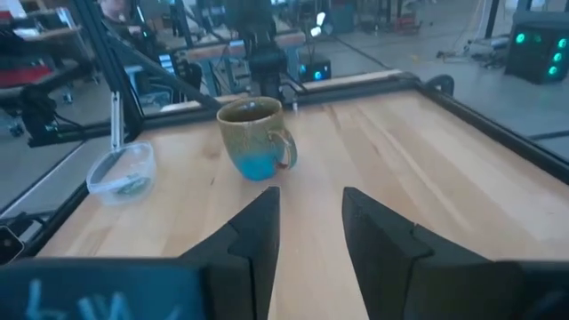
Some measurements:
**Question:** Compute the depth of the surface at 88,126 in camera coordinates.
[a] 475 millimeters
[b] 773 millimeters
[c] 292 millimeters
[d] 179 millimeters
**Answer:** [b]

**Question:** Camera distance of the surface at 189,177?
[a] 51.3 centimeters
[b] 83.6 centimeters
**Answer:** [a]

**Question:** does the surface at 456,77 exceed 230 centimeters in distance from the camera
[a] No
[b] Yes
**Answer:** [b]

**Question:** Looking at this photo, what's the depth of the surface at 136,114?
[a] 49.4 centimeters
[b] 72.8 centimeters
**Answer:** [b]

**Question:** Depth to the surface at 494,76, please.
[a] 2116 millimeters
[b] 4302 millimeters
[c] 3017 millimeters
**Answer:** [c]

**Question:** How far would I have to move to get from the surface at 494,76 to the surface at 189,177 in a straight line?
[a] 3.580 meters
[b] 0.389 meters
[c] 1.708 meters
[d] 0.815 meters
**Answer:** [a]

